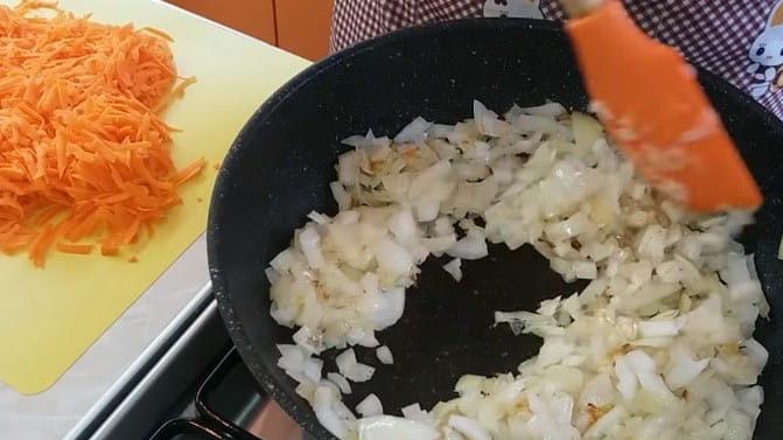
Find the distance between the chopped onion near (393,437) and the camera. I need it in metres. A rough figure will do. It's roughly 0.58 meters from the lens.
